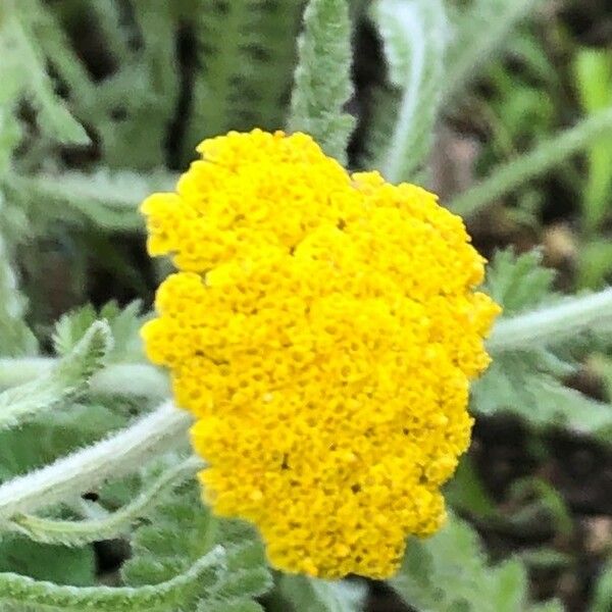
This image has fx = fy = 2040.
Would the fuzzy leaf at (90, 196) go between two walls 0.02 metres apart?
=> yes
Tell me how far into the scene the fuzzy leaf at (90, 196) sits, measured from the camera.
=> approx. 35.0 centimetres
